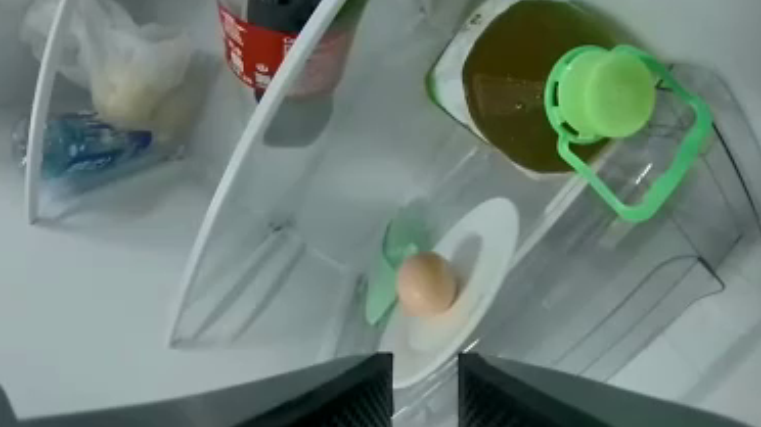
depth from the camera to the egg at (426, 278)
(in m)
I'd estimate 0.194 m.
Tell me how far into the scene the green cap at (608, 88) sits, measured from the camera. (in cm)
The depth is 9.1 cm.
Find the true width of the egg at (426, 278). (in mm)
Approximately 39 mm.
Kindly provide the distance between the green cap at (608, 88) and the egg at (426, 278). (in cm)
Just about 14.6 cm.
